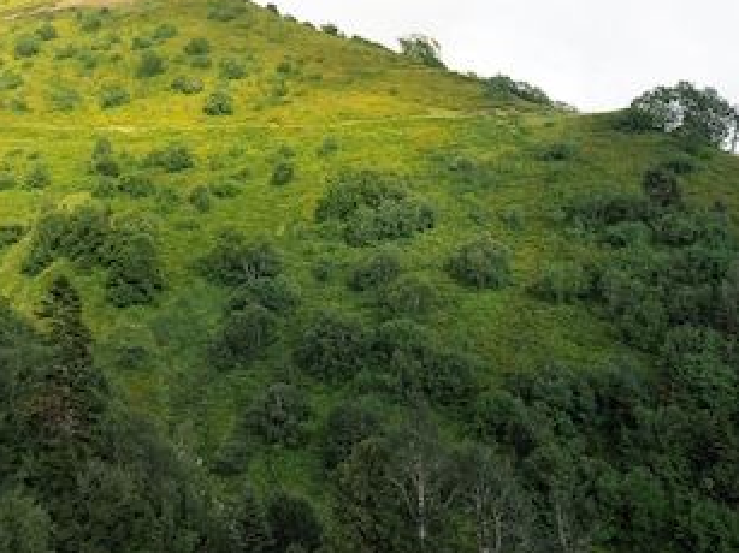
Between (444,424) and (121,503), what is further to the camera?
(444,424)

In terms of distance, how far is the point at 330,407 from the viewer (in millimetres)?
56586

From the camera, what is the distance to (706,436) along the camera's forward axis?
5158cm

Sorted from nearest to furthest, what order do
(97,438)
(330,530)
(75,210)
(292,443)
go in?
(330,530) → (97,438) → (292,443) → (75,210)

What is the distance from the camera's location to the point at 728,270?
64.0 metres

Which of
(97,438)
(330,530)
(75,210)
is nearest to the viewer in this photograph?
(330,530)

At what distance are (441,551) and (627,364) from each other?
31210 mm

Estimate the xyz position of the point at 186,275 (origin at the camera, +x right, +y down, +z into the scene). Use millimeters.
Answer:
(-17965, -26, 70560)

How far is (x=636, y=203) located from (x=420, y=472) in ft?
176

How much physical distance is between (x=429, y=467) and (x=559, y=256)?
4558cm

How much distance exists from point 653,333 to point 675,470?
12.9 m

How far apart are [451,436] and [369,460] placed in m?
24.2

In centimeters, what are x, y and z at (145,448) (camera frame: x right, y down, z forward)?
(-1207, 923, 3916)

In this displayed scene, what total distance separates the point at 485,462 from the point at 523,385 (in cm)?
2551

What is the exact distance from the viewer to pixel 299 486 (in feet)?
165

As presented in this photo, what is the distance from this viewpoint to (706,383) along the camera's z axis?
54743 mm

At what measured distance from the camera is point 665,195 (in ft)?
253

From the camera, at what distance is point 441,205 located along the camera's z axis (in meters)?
80.8

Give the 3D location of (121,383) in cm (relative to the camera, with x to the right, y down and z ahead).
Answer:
(-1933, 842, 5603)

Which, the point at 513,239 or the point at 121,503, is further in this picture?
the point at 513,239

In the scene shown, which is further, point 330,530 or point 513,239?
point 513,239

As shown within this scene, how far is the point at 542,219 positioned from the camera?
78098mm

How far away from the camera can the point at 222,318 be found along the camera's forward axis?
64.9m
